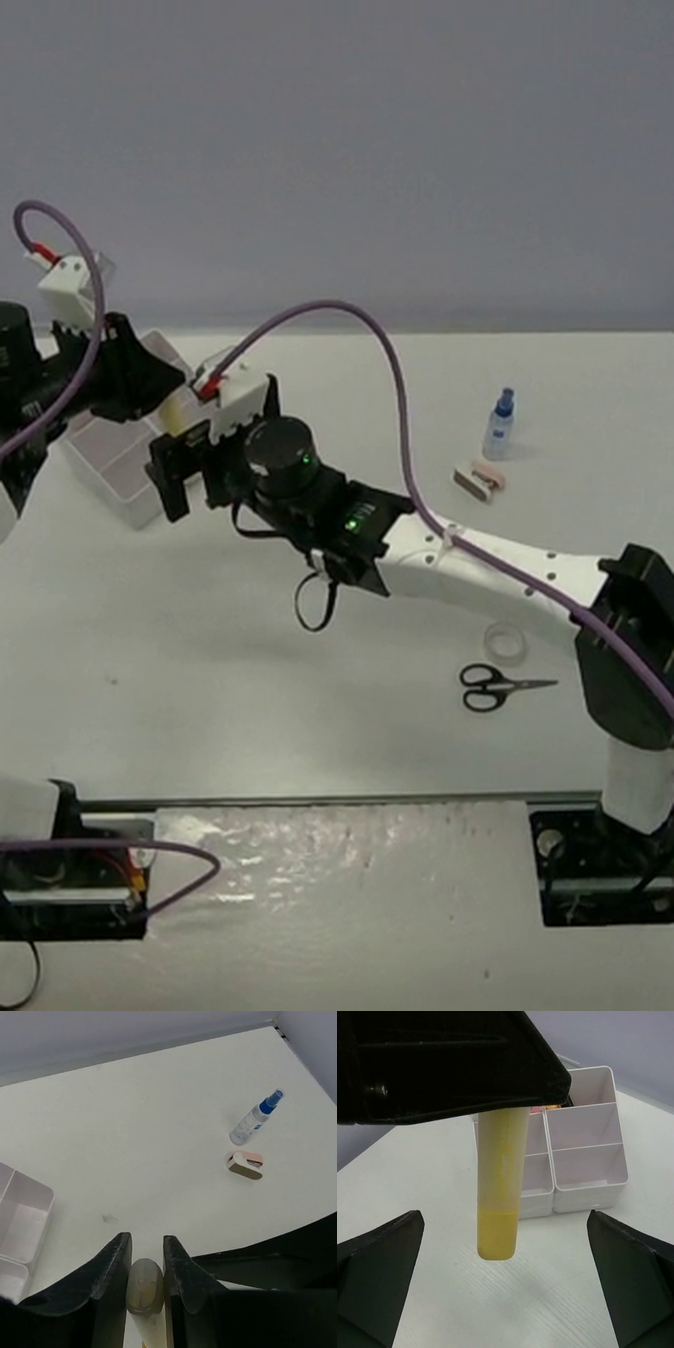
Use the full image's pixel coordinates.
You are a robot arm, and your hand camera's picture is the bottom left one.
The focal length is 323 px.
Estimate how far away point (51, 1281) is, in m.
0.404
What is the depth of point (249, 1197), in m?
0.558
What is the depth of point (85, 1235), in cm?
44.0
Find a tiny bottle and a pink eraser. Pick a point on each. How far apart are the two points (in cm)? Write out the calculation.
Tiny bottle: pixel (255, 1121), depth ~ 53.4 cm
Pink eraser: pixel (245, 1163), depth ~ 55.0 cm
Gap across the image ~ 6.9 cm
Depth gap = 55.0 - 53.4 = 1.6 cm
Total distance = sqrt(gap across the image**2 + depth gap**2) = sqrt(6.9**2 + 1.6**2) = 7.1 cm
